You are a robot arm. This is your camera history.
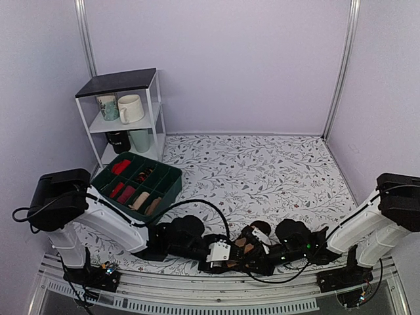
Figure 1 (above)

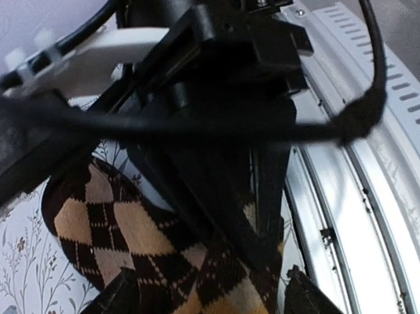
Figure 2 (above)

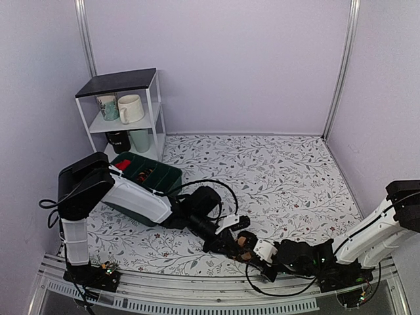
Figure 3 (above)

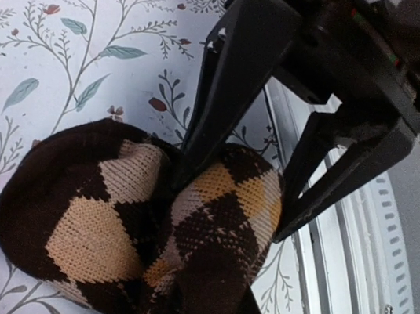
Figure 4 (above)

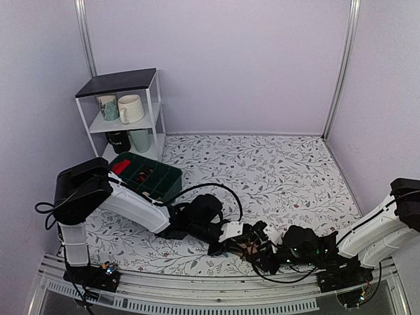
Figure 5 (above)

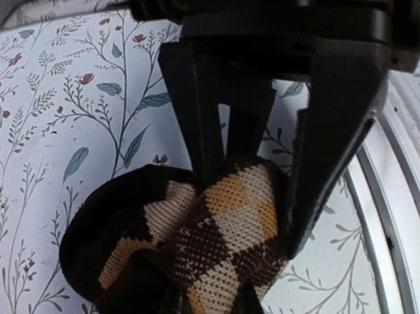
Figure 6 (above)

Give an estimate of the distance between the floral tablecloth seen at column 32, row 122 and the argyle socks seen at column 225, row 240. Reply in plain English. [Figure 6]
They're about 6.8 in apart.
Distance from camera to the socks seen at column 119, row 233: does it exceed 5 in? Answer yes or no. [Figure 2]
yes
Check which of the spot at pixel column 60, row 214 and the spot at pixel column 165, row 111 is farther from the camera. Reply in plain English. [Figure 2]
The spot at pixel column 60, row 214.
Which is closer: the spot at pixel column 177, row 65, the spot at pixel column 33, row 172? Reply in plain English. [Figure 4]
Pretty sure it's the spot at pixel column 33, row 172.
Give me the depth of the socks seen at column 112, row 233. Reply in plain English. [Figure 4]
3.6 in.
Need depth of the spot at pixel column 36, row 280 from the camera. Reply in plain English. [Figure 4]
I'd estimate 3.5 in.
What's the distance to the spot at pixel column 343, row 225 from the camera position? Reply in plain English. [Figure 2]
I'd say 5.2 in.
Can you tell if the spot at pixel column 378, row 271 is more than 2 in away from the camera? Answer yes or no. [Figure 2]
yes
